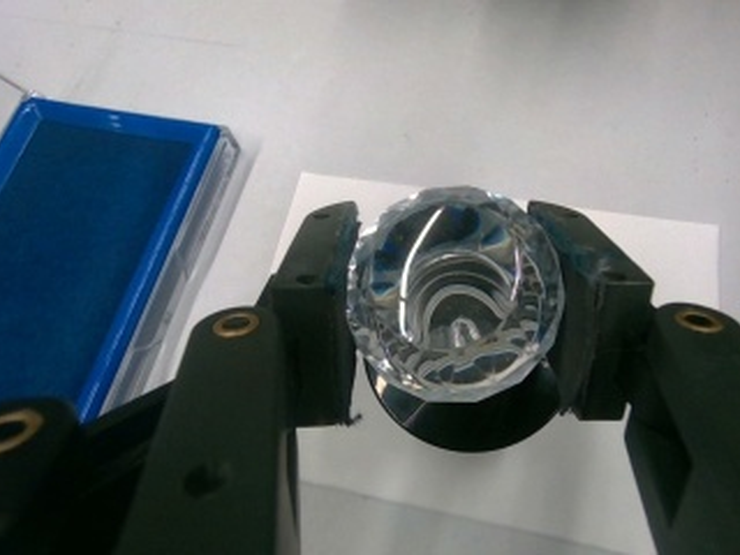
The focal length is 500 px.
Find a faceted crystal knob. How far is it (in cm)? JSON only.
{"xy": [454, 283], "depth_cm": 10.1}
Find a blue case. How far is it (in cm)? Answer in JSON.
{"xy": [61, 260], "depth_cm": 16.9}
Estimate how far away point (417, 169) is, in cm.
18.5
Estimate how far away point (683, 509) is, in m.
0.064
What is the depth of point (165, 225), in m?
0.169
